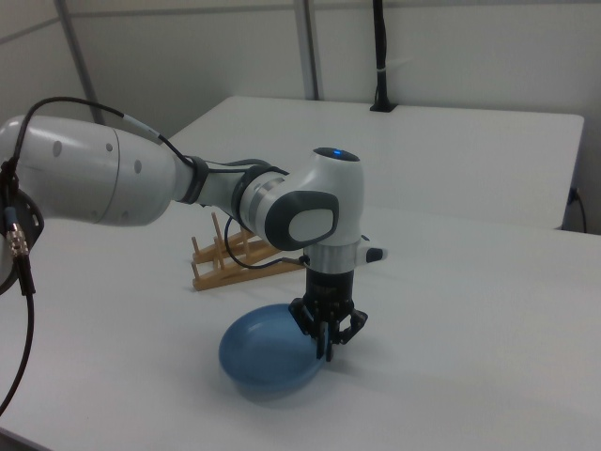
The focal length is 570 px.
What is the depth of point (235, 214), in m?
0.83
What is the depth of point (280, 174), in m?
0.81
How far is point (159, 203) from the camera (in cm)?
63.8
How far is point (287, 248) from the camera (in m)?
0.78
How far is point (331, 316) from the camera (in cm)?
89.9
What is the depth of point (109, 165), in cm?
59.2
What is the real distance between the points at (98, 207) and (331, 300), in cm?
39.8
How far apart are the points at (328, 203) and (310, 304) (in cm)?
21.4
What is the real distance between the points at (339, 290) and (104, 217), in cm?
38.6
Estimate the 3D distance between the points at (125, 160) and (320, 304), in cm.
42.4
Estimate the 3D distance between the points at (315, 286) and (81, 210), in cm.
38.6
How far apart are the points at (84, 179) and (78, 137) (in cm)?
4.4
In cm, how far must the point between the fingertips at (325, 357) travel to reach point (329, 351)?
2.6
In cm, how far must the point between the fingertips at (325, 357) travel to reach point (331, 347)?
3.2
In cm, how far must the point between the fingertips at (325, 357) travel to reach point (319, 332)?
5.8
